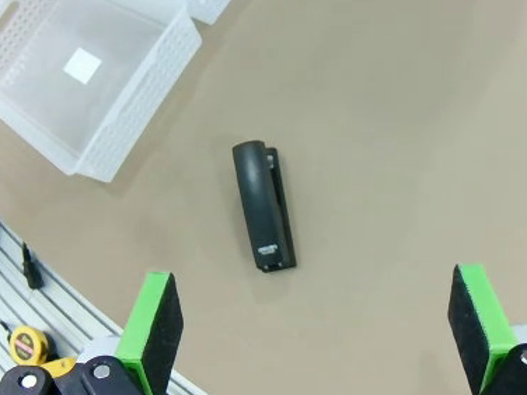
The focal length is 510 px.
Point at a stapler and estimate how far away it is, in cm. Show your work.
Position in the image: (261, 206)
Edges: (252, 140), (275, 271)
Apparent size = sqrt((275 - 252)**2 + (271 - 140)**2) = 133 px
True size ~ 11.8 cm
Distance = focal length * true size / apparent size = 510 * 11.8 / 133 = 45.2 cm
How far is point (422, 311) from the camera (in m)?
0.420
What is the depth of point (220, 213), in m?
0.492
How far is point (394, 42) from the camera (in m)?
0.517
